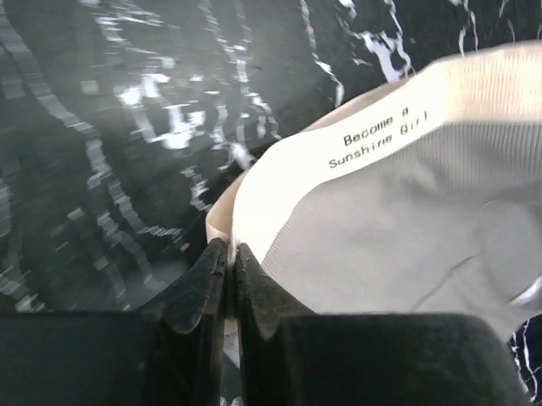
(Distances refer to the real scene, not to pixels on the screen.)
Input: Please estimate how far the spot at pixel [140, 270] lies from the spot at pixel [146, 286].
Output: 0.4 in
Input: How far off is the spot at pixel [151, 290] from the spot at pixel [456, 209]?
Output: 7.8 in
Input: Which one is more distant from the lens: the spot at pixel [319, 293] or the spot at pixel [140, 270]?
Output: the spot at pixel [319, 293]
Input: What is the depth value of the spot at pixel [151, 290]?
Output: 7.7 in
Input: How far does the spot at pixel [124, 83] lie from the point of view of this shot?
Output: 6.8 in
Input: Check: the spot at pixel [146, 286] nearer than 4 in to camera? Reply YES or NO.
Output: NO
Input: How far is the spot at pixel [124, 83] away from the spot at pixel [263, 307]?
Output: 5.5 in
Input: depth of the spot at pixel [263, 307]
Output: 3.2 in
